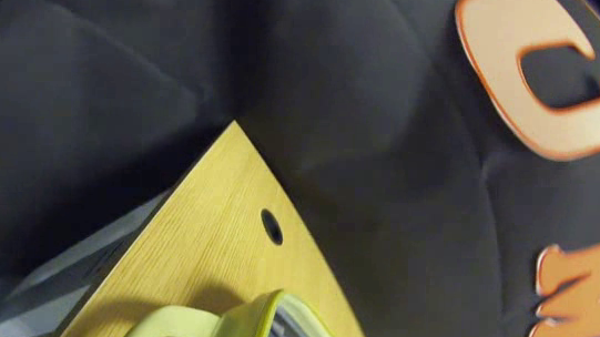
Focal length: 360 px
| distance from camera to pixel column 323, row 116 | 57.1 cm |
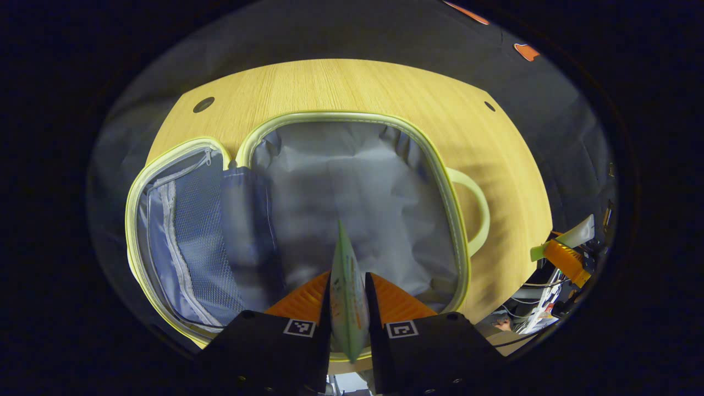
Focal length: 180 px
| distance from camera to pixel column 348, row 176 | 23.7 cm |
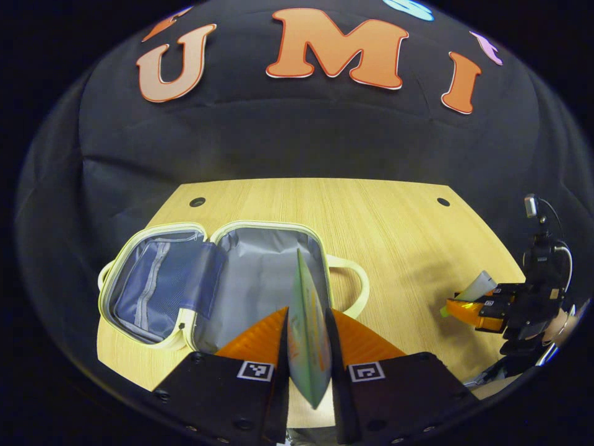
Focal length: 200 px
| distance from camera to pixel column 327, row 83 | 40.7 cm |
